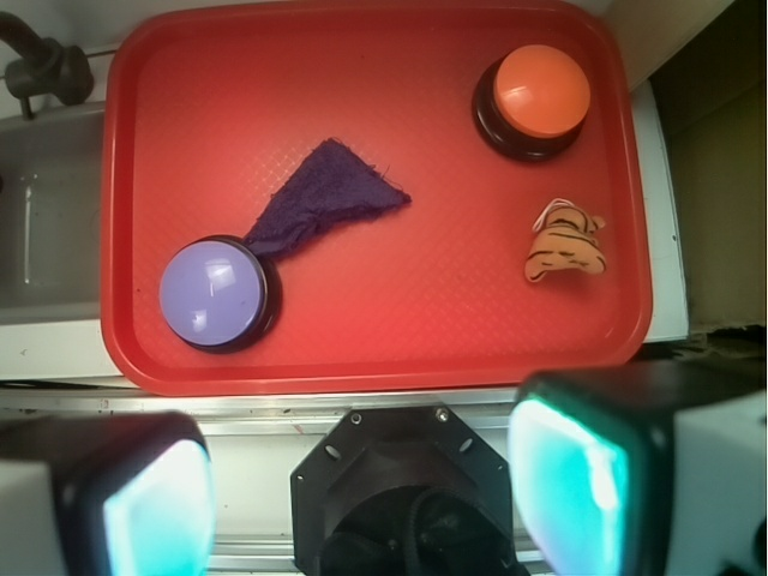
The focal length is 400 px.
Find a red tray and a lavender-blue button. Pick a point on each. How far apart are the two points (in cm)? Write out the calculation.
Red tray: at (455, 325), depth ≈ 29.8 cm
Lavender-blue button: at (216, 292), depth ≈ 26.8 cm
Gap in the image plane ≈ 17.1 cm
Depth gap = 29.8 − 26.8 = 3.0 cm
Straight-line distance = √(gap in the image plane² + depth gap²) = √(17.1² + 3.0²) = 17.4 cm
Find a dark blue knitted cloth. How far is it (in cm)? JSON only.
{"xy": [319, 207], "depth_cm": 28.1}
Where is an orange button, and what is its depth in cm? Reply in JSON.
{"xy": [540, 96], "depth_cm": 27.2}
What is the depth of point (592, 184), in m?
0.31
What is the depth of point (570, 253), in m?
0.26
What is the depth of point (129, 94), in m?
0.30
